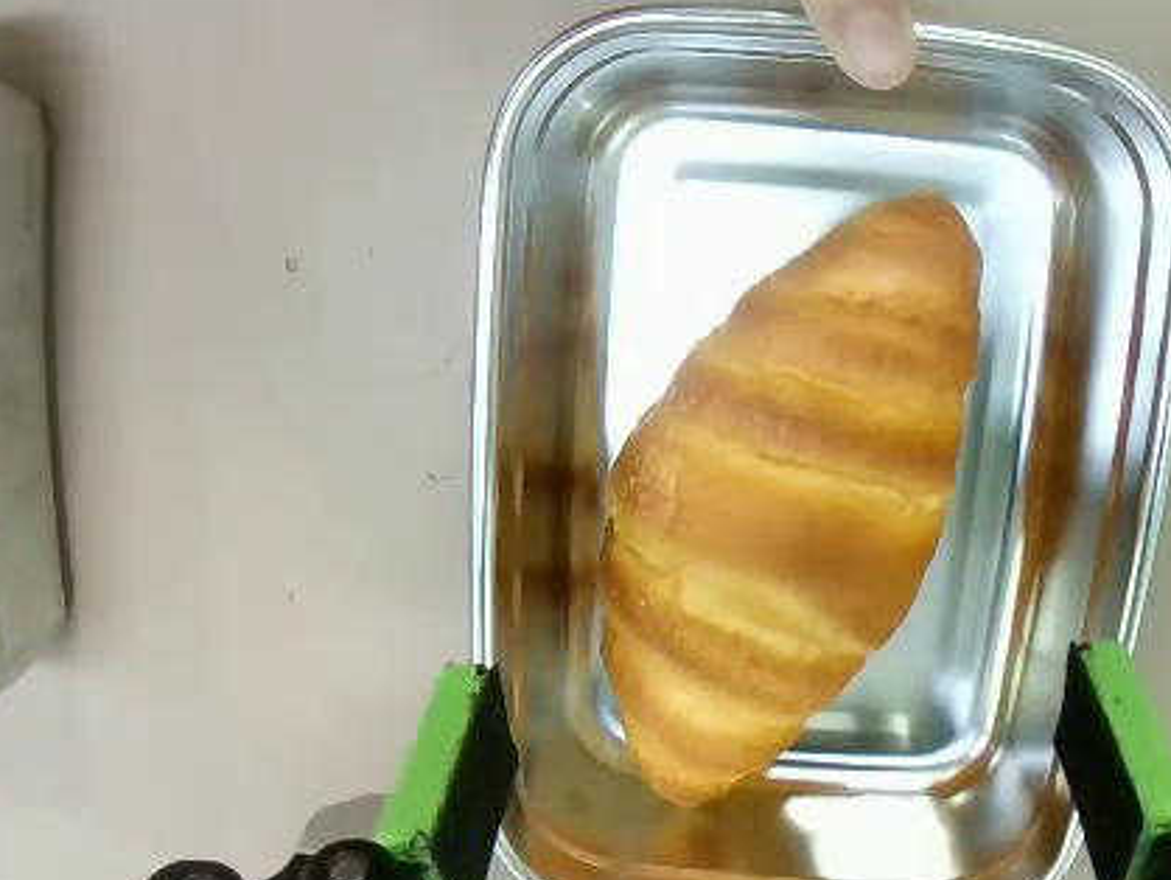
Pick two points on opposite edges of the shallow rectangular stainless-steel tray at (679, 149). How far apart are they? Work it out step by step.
True span ≈ 12.4 cm
Opposite edges: (476, 452), (1157, 503)
Span in pixels = √((1157 − 476)² + (503 − 452)²) = 683 px
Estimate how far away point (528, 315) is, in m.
0.19
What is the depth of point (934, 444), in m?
0.19
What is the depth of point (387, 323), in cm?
23.0
